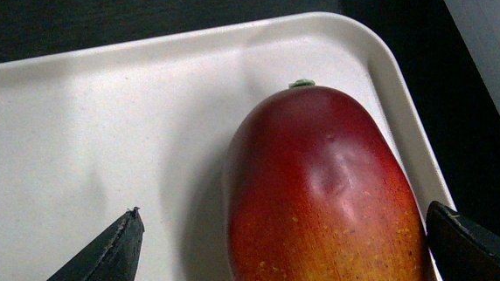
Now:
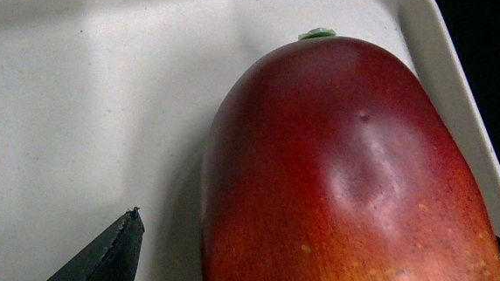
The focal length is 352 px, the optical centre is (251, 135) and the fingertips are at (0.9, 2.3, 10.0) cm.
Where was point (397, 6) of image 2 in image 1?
[367, 59]
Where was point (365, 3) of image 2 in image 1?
[343, 56]
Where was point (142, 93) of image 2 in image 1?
[172, 125]
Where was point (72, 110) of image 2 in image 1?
[119, 137]
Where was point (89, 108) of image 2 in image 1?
[132, 136]
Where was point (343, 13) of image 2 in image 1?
[326, 64]
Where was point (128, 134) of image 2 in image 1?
[162, 155]
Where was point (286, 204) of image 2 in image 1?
[282, 192]
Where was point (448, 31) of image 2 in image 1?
[404, 79]
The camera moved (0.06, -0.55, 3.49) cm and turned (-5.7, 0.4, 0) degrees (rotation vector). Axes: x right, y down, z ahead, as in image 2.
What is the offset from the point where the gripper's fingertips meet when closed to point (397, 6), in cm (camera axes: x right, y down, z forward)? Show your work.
In image 1: (367, 59)
Lens distortion: small
With the camera's turn undone = (367, 59) rotated by (5.7, -0.4, 0) degrees = (367, 22)
Shift in x = 367 - 397 = -30 px
Pixels from centre = 367 - 251 = 116 px
Depth = (focal length * move right - pixels from centre * move ahead) / shift = (352 * 0.06 - 116 * 3.49) / (-30) = (21.12 - 404.84) / (-30) = -383.72 / (-30) = 12.8 cm
Right of the camera = (x - centre x) * depth / focal length = (397 - 251) * 12.8 / 352 = 5.3 cm
Down from the camera = (y - centre y) * depth / focal length = (6 - 135) * 12.8 / 352 = -4.7 cm
From the fingertips = (right, down, depth) - fingertips = (5.3, -4.7, 12.8) - (0.9, 2.3, 10.0) = (4.4, -7.0, 2.8) cm
Between the fingers? no
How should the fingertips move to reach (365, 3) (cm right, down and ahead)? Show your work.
In image 1: (343, 56)
Lens distortion: small
With the camera's turn undone = (343, 56) rotated by (5.7, -0.4, 0) degrees = (343, 18)
Shift in x = 343 - 365 = -22 px
Pixels from centre = 343 - 251 = 92 px
Depth = (focal length * move right - pixels from centre * move ahead) / shift = (352 * 0.06 - 92 * 3.49) / (-22) = (21.12 - 321.08) / (-22) = -299.96 / (-22) = 13.6 cm
Right of the camera = (x - centre x) * depth / focal length = (365 - 251) * 13.6 / 352 = 4.4 cm
Down from the camera = (y - centre y) * depth / focal length = (3 - 135) * 13.6 / 352 = -5.1 cm
From the fingertips = (right, down, depth) - fingertips = (4.4, -5.1, 13.6) - (0.9, 2.3, 10.0) = (3.5, -7.4, 3.6) cm
Between the fingers? no
